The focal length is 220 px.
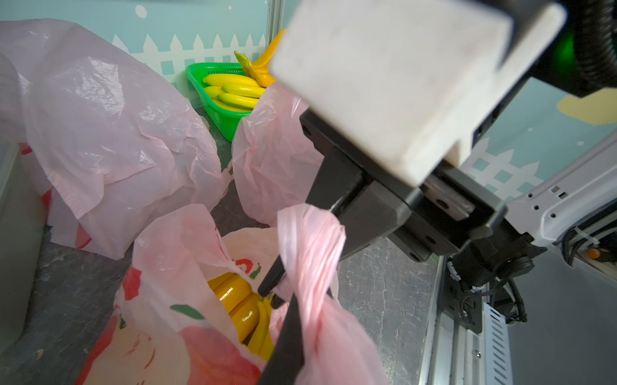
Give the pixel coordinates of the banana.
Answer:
(234,293)

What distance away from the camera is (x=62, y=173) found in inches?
8.73

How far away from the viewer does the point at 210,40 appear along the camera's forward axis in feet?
1.99

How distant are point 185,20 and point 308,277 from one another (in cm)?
69.2

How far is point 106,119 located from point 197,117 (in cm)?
10.7

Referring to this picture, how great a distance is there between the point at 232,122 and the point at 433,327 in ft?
1.76

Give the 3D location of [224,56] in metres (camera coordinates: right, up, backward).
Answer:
(-0.269, 0.378, -0.666)

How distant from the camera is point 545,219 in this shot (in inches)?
11.88

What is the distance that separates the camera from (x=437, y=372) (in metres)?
0.31

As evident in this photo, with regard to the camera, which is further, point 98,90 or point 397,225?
point 98,90

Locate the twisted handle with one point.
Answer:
[310,253]

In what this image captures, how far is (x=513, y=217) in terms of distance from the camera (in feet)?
1.08

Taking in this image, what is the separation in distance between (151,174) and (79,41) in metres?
0.17

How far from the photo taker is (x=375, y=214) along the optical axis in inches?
3.76

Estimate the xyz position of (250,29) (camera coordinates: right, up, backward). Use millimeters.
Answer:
(-198, 478, -695)

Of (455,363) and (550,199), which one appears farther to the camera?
(455,363)

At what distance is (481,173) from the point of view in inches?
24.64

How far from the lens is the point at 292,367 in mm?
59

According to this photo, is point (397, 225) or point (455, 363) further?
point (455, 363)
